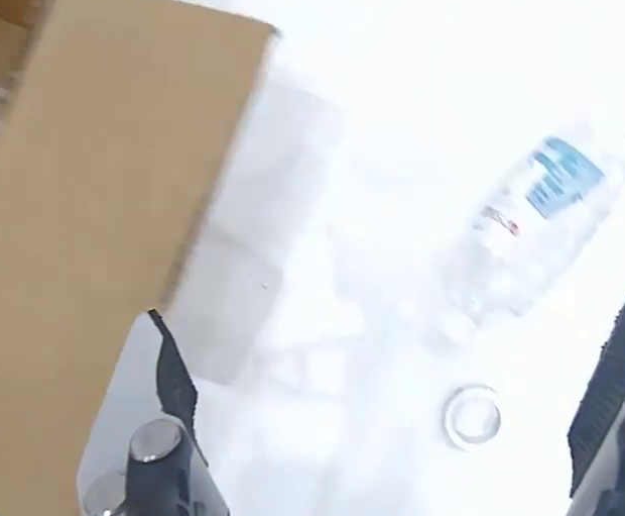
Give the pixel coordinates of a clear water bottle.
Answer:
(542, 216)

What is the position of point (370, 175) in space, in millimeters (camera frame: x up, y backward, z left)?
(58, -364, -41)

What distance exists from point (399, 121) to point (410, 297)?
0.433 feet

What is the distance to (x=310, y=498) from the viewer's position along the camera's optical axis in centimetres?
38.0

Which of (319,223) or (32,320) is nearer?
(32,320)

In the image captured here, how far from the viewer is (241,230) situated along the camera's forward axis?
381 millimetres

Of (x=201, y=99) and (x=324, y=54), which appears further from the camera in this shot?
(x=324, y=54)

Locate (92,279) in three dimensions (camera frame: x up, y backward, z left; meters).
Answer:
(-0.010, -0.209, 0.084)

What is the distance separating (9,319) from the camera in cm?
22.5

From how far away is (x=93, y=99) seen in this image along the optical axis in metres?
0.212

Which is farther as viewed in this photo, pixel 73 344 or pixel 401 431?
pixel 401 431

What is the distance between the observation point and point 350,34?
367 mm

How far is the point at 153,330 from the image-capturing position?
0.119 metres

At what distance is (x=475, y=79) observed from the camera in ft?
1.153

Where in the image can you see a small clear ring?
(472, 414)

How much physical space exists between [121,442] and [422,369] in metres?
0.295

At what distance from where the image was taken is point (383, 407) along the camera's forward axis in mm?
369

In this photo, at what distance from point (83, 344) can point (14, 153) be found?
3.42 inches

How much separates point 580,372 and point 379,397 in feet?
0.512
